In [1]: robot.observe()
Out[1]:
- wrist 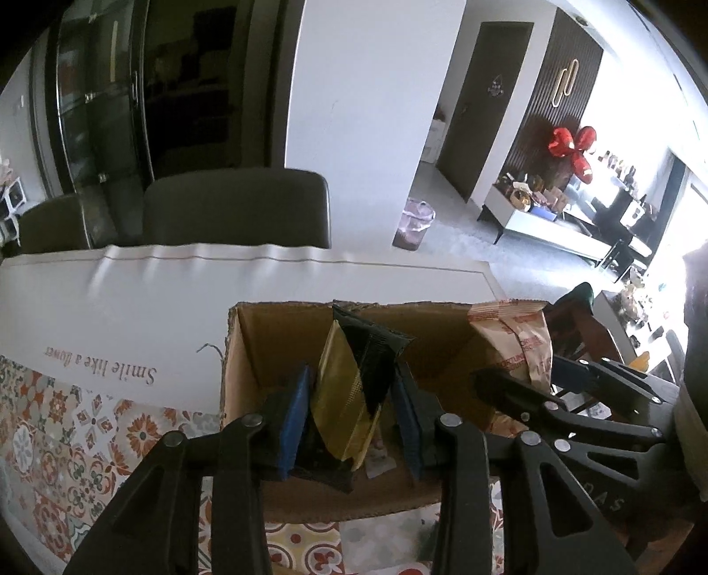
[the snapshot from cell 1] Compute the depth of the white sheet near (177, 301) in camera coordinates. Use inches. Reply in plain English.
13.7 inches from the camera.
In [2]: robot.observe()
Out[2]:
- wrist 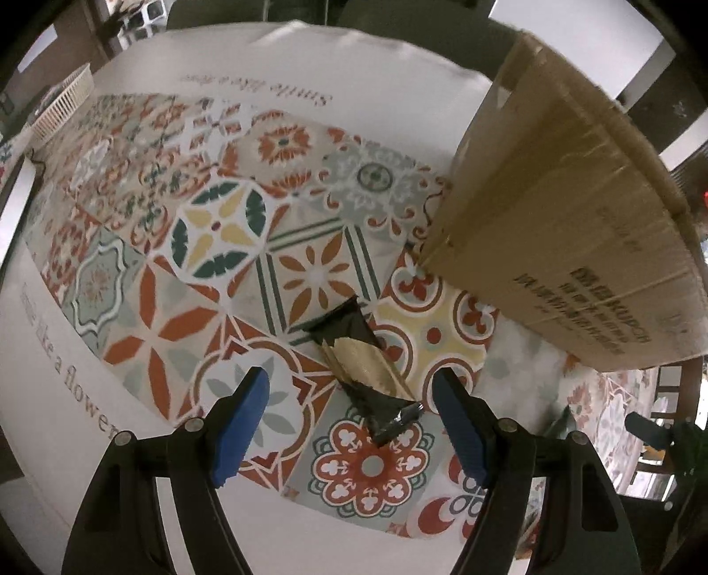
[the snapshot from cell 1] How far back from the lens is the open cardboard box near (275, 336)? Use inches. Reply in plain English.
About 8.5 inches.
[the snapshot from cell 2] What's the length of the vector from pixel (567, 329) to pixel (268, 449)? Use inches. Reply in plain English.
roughly 8.8 inches
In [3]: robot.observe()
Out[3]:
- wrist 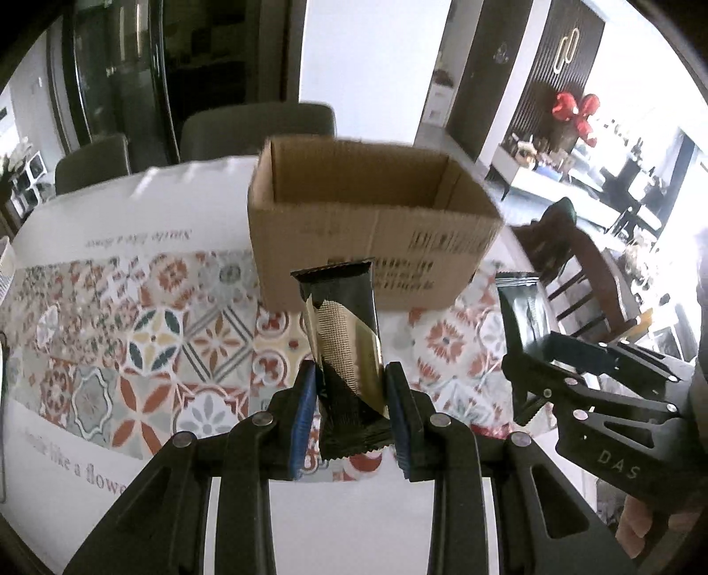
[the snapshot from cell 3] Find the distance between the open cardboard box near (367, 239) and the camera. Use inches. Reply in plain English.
The camera is 8.7 inches from the open cardboard box near (367, 239).
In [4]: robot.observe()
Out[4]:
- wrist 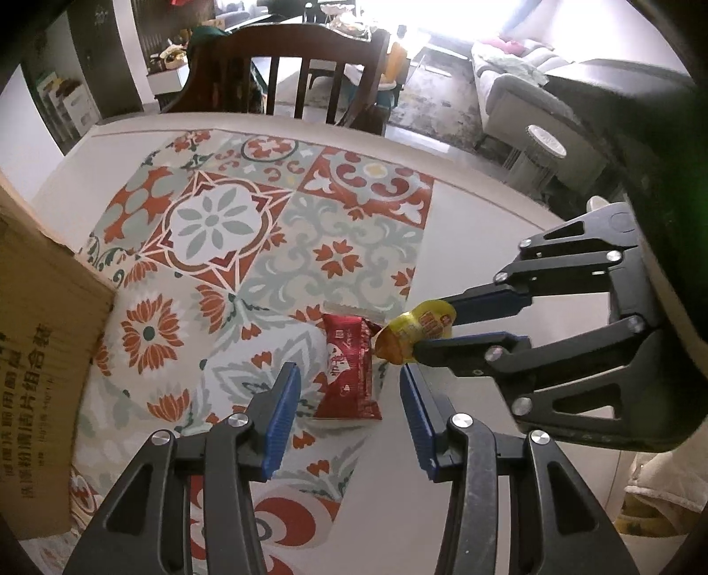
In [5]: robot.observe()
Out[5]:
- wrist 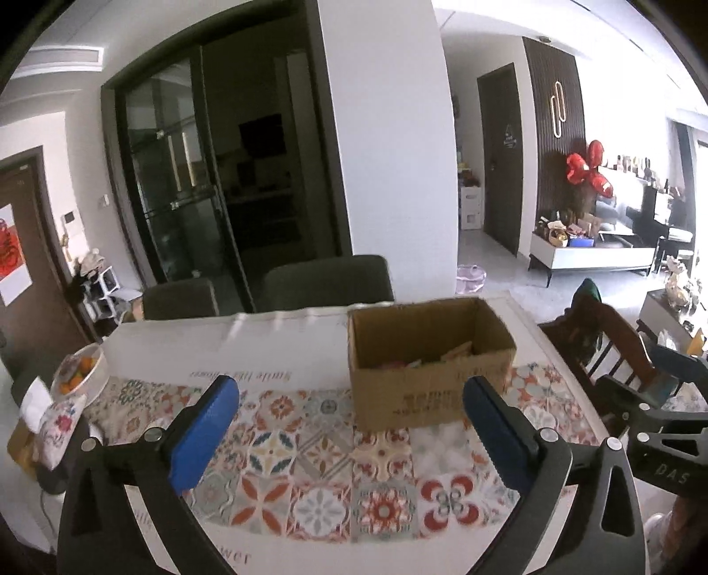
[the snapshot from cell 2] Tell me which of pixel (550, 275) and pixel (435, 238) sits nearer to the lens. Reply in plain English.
That's pixel (550, 275).
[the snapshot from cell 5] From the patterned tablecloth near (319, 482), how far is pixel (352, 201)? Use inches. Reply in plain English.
Straight line: 49.2 inches.
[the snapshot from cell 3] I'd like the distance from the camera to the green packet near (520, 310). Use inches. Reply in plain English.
I'd say 6.1 inches.
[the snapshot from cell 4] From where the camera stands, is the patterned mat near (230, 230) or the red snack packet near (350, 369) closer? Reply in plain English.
The red snack packet, by the look of it.
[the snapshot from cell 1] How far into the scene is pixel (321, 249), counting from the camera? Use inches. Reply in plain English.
The camera is 18.5 inches from pixel (321, 249).
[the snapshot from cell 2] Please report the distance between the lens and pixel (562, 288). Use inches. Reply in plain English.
Maybe 4.7 inches.
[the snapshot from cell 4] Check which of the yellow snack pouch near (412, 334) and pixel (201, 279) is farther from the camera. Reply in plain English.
I think pixel (201, 279).
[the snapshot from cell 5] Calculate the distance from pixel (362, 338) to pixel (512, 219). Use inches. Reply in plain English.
I get 112.1 inches.
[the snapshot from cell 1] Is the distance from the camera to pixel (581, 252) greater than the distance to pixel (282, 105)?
Yes.
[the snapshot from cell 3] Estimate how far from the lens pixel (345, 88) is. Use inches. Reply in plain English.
Depth: 37.5 inches.
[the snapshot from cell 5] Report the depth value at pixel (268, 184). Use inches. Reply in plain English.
Close to 58.6 inches.
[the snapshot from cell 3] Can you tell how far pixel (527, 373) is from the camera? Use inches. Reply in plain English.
It's roughly 4.9 inches from the lens.
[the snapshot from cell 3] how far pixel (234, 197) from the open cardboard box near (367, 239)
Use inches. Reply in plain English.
I get 12.8 inches.
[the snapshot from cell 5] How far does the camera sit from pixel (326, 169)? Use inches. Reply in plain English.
It's roughly 51.4 inches from the lens.
